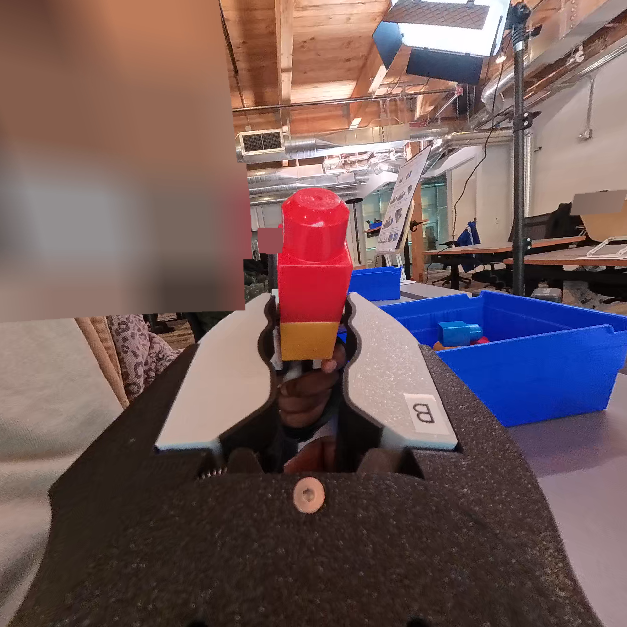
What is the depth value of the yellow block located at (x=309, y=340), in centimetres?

13.6

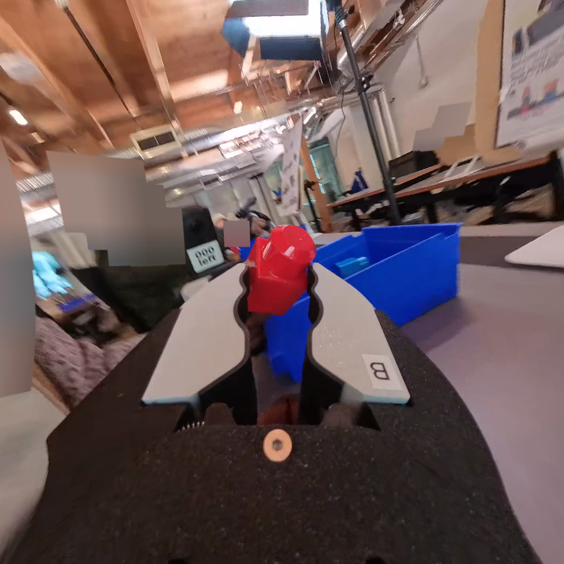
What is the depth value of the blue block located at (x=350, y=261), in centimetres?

44.4

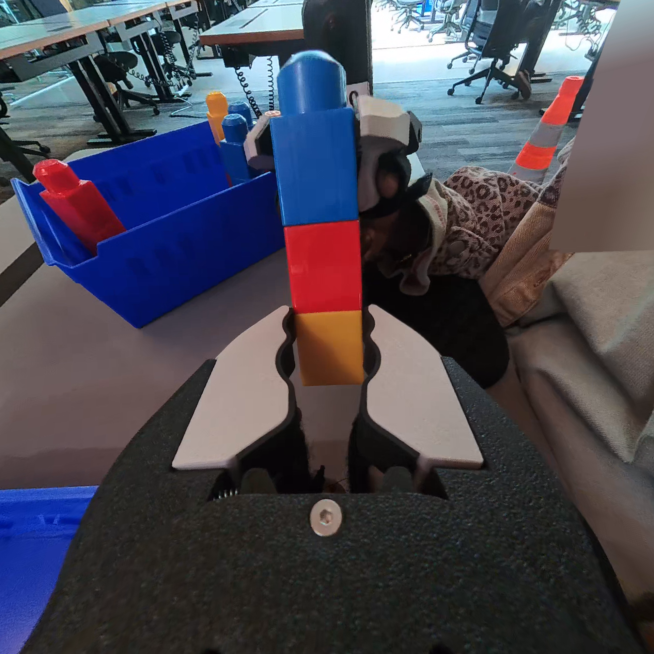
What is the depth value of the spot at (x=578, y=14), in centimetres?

361.9

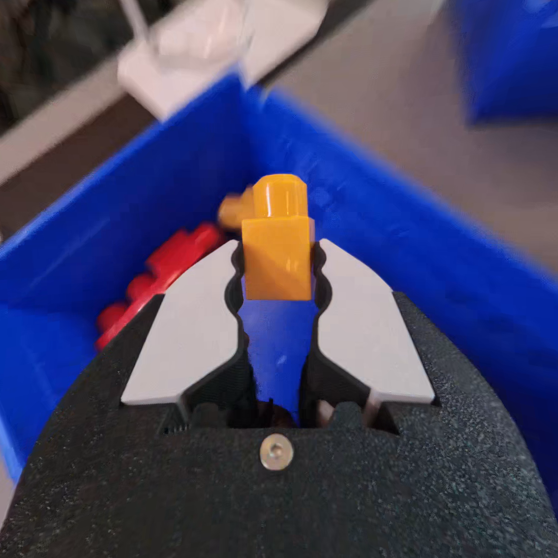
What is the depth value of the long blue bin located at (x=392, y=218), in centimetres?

14.9

